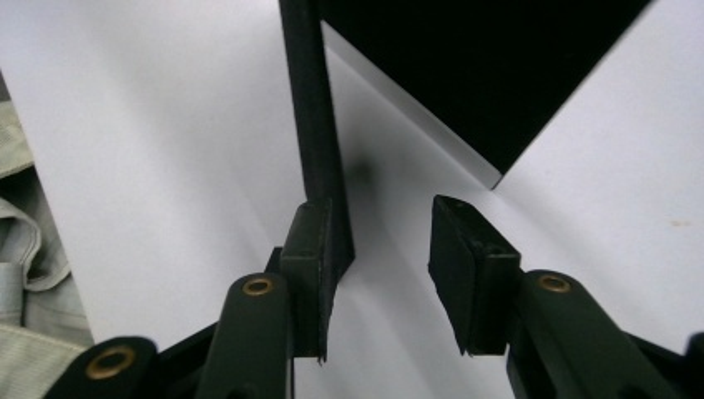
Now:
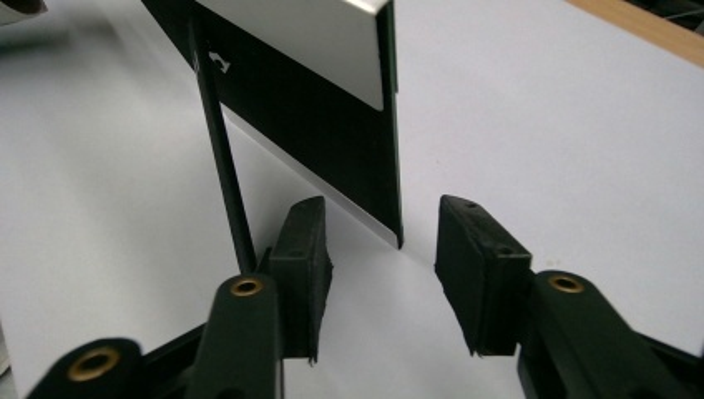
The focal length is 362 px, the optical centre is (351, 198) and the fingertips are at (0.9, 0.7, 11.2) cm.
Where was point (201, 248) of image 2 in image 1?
[265, 168]
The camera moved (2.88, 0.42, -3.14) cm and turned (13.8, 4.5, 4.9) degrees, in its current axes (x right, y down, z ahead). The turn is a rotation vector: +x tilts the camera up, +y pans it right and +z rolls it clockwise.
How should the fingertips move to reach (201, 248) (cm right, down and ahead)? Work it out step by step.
Match in image 1: (265, 168)
Lens distortion: small
Without the rotation = (265, 168) rotated by (-13.8, -4.5, -4.9) degrees = (234, 265)
Shift in x = 234 - 201 = 33 px
Pixels from centre = 234 - 351 = -117 px
Depth = (focal length × move right - pixels from centre × move ahead) / shift = (362 × 2.88 - (-117) × (-3.14)) / 33 = (1042.56 - 367.38) / 33 = 675.18 / 33 = 20.5 cm
Right of the camera = (x - centre x) × depth / focal length = (201 - 351) × 20.5 / 362 = -8.5 cm
Down from the camera = (y - centre y) × depth / focal length = (248 - 198) × 20.5 / 362 = 2.8 cm
Offset = (right, down, depth) - fingertips = (-8.5, 2.8, 20.5) - (0.9, 0.7, 11.2) = (-9.4, 2.1, 9.3) cm
Would closing now pinch that exact spot? no
